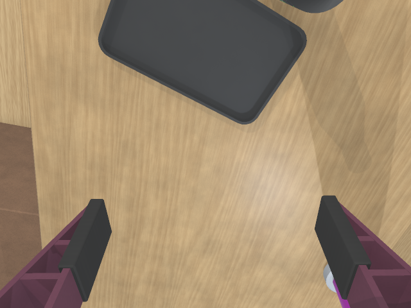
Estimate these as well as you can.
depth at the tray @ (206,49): 14.8 in
